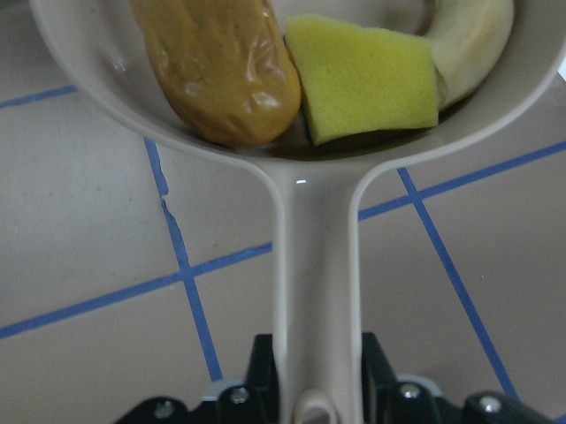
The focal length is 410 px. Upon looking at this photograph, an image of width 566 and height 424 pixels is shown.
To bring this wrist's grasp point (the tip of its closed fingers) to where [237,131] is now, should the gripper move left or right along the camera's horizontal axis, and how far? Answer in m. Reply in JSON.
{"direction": "left", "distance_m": 0.029}

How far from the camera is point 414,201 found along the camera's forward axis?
1.383 ft

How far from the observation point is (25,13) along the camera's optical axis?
18.68 inches

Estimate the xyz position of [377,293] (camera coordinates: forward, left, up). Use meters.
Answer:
(0.385, -0.087, -0.075)

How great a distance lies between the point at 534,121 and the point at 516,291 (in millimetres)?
205

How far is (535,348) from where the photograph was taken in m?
0.378

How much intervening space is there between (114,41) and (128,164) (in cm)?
25.7

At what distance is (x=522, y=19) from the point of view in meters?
0.176

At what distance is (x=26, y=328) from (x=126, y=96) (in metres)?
0.288

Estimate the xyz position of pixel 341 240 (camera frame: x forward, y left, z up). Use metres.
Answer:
(0.138, -0.019, -0.009)

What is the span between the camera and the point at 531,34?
6.68 inches

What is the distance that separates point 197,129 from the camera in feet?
0.491

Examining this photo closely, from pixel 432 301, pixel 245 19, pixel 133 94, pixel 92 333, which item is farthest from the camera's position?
pixel 432 301

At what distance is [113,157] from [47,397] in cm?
22.5

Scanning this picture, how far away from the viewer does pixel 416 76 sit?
0.544 ft

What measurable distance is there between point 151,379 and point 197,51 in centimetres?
29.7

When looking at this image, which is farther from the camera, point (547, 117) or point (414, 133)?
point (547, 117)

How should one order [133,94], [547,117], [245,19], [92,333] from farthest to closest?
[547,117], [92,333], [133,94], [245,19]

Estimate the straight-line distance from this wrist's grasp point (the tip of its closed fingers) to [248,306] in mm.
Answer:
220

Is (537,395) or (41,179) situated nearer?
(537,395)

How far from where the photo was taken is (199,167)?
419mm

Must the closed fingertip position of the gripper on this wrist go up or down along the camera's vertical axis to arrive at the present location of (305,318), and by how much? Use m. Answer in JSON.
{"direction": "up", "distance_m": 0.023}

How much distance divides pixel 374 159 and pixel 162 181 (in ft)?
1.008

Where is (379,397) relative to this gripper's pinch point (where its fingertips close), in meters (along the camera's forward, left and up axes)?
(-0.041, -0.016, 0.004)

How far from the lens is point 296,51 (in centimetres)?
16.0

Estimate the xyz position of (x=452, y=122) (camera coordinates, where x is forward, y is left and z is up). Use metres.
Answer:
(0.169, -0.069, 0.037)
